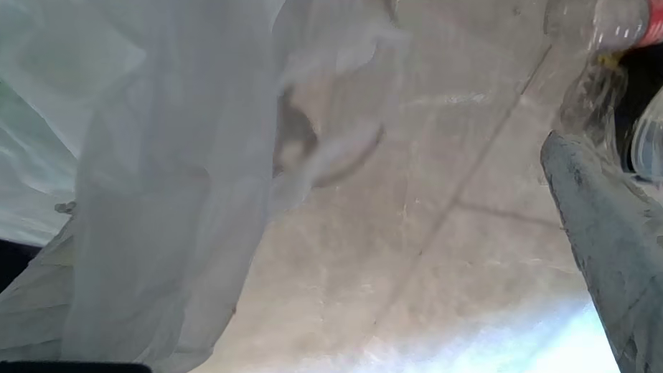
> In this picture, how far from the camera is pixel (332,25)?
Its depth is about 38.0 cm.
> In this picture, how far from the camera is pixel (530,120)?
Its depth is about 52.5 cm.
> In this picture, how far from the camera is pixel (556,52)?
Its depth is about 46.6 cm.
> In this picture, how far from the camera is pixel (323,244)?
Its depth is about 56.2 cm.
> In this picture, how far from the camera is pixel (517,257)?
Its depth is about 70.3 cm.
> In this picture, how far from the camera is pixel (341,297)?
Its depth is about 62.7 cm.
